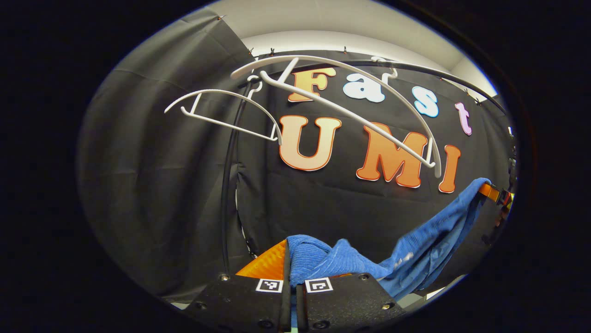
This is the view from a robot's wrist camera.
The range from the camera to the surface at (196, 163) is 0.569 m.
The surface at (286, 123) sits 0.730 m from the camera.
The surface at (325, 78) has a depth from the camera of 0.667 m.
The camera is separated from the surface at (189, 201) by 0.525 m.
